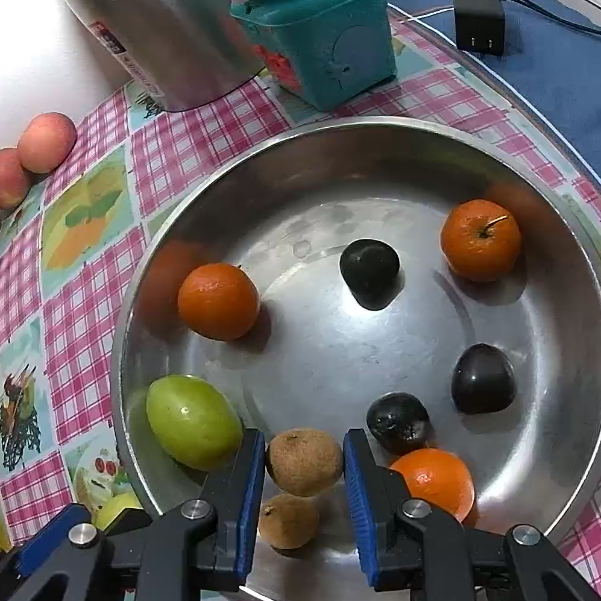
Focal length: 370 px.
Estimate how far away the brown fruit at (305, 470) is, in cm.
12.5
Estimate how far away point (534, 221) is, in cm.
13.5
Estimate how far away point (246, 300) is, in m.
0.167
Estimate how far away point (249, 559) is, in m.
0.073
